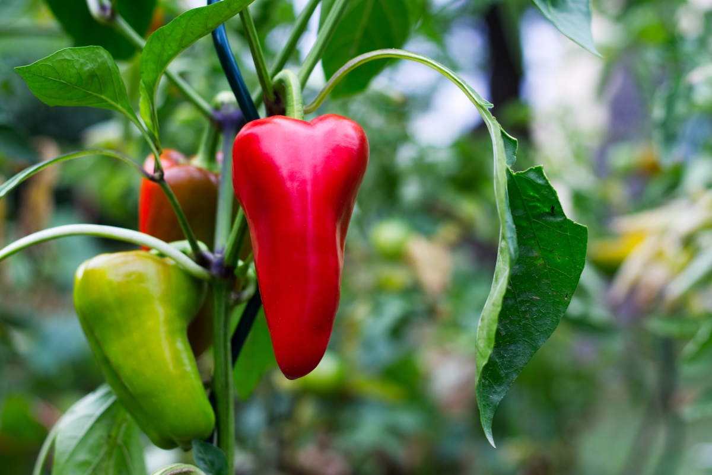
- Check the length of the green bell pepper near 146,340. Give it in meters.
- 0.088 m
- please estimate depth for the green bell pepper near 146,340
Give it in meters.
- 0.339 m
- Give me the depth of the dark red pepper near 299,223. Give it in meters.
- 0.306 m
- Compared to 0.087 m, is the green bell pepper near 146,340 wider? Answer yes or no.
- no
